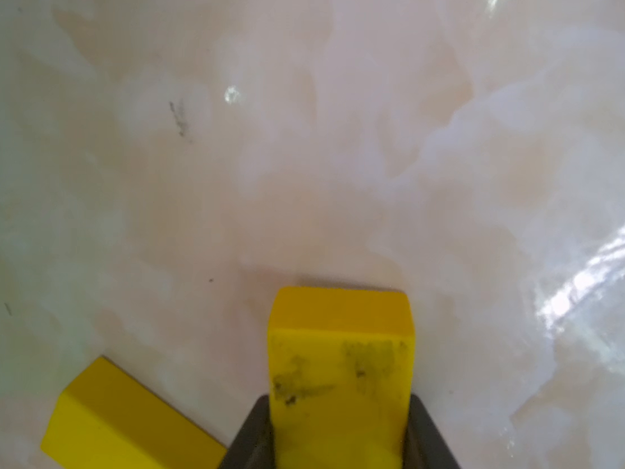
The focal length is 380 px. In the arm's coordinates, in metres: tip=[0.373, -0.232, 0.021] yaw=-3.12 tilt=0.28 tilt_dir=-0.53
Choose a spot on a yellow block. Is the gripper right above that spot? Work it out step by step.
Yellow block: at (341, 336)
Spot straight below the gripper: (340, 412)
Error right in the image ~ 0.003 m
Error up in the image ~ 0.029 m
Image right, in the arm's axes = (cos(yaw), sin(yaw)) = (cos(-3.12), sin(-3.12)) = (-1.000, -0.022)
Image up, in the arm's axes = (-sin(yaw), cos(yaw)) = (0.022, -1.000)
Move = error right * image right + error up * image up = 0.003 * (-1.000, -0.022) + 0.029 * (0.022, -1.000) = (-0.002, -0.029) m
Goal = tip + move = (0.373, -0.232) + (-0.002, -0.029) = (0.371, -0.261) m
Length of the move = sqrt((-0.002)**2 + (-0.029)**2) = 0.029 m
Lined up (within 0.02 m)? 0.029 >= 0.02, so no
